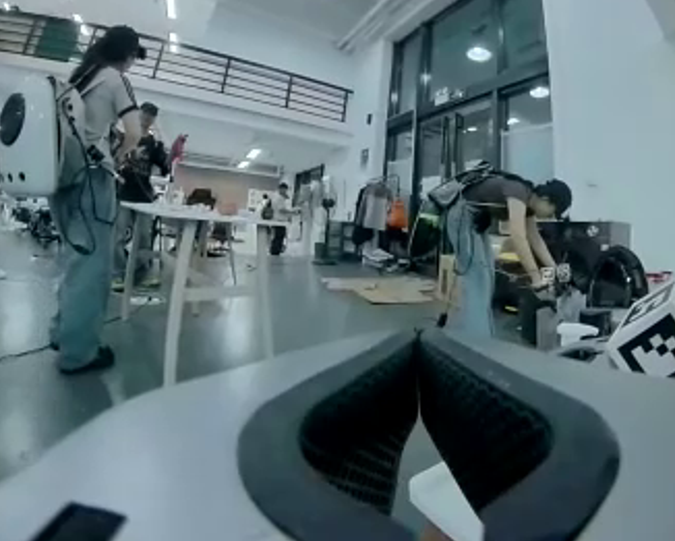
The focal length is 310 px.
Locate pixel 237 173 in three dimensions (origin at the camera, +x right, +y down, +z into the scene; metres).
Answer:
(-2.773, -2.491, 8.165)

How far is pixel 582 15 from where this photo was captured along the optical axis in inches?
67.13

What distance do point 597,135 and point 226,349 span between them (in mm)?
3264

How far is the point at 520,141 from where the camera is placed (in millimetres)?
2979

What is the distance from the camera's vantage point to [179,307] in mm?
1272

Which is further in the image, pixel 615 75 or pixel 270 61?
pixel 270 61

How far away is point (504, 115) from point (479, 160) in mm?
679

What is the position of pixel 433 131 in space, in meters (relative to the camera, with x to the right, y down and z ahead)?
(1.437, -2.089, 4.253)

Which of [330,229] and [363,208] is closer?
[363,208]

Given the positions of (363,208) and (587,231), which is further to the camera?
(363,208)

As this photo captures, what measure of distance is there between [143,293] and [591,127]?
4.232 meters

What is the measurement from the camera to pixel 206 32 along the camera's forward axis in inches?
191.59

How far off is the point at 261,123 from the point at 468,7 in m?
4.254

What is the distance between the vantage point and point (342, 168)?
20.934ft

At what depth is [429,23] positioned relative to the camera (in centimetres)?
412.8

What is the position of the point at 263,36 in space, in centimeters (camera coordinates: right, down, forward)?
(-173.9, -459.5, 524.6)

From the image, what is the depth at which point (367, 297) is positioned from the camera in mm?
3274

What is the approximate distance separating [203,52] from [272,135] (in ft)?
6.920

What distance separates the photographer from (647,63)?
1357 mm

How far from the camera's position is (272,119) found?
5.552 meters

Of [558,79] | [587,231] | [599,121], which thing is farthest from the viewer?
[558,79]

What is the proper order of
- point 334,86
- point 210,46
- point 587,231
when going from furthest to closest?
point 334,86 → point 210,46 → point 587,231

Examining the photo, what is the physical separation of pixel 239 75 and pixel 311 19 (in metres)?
2.061
